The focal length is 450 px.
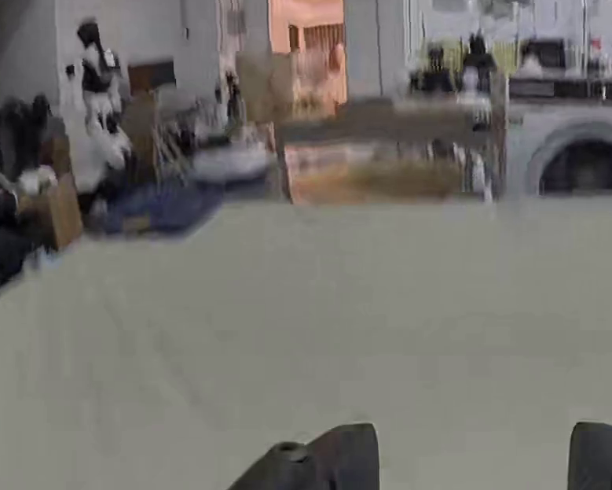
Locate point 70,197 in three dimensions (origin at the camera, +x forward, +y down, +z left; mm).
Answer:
(2982, -307, 1697)

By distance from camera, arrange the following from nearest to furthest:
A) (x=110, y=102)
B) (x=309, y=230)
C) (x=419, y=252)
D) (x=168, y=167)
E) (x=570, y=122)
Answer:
(x=419, y=252), (x=309, y=230), (x=570, y=122), (x=110, y=102), (x=168, y=167)

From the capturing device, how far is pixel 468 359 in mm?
437

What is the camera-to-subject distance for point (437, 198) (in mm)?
1551

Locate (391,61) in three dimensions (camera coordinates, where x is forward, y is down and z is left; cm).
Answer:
(590.6, -257.8, -108.7)

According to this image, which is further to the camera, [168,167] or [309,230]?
[168,167]

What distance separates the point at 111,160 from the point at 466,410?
148.19 inches

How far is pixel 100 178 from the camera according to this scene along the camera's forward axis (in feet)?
11.381

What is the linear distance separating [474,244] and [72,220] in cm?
299.6

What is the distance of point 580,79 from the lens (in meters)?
1.137

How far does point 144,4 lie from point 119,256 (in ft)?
18.397

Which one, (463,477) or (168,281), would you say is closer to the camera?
(463,477)

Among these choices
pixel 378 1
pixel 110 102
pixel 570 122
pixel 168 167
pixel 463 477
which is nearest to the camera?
pixel 463 477

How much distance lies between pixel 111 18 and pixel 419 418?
5782mm

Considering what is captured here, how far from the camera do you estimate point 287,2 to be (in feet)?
20.092

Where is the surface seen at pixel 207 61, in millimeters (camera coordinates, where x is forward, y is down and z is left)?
(5870, -2424, 1472)

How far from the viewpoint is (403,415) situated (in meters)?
0.382

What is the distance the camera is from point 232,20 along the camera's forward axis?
590.8 centimetres

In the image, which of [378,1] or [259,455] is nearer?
[259,455]

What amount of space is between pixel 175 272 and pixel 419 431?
20.84 inches

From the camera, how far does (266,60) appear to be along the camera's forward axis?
152.4cm

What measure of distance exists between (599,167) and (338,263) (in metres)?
1.077

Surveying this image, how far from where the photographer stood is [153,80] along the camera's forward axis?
5.100 metres
